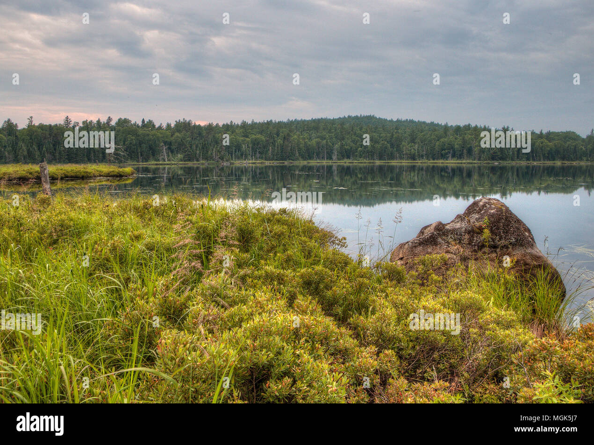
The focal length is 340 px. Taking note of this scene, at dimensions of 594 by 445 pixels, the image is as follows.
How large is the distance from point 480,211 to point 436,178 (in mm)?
38231

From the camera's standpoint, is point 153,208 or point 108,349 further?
point 153,208

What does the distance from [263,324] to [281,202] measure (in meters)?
15.4

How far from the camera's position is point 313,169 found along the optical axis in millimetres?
70690

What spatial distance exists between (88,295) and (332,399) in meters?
3.14

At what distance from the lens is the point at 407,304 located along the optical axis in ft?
12.7

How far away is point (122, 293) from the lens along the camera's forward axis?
4107 millimetres

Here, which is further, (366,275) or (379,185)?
(379,185)

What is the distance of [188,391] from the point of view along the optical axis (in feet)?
7.05

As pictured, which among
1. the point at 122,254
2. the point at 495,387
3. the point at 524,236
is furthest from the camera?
the point at 524,236

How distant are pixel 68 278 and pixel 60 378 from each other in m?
1.95

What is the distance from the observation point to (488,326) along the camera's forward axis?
3504mm

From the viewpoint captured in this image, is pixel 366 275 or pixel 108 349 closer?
pixel 108 349

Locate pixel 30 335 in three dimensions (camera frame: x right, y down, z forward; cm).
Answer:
(-197, 83, 250)

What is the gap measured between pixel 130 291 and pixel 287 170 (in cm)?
5903

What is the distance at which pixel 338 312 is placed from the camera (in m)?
4.13

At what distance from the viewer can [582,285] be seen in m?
7.56

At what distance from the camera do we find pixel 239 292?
373 cm

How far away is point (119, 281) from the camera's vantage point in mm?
4349

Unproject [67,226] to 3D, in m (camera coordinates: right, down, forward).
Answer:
(-4.37, 0.07, 6.48)

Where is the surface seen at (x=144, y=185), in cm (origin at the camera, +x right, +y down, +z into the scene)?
(-1321, -319, 2932)

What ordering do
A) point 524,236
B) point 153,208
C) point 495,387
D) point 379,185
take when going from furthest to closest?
point 379,185 > point 153,208 > point 524,236 > point 495,387

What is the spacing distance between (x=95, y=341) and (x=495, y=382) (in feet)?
12.0
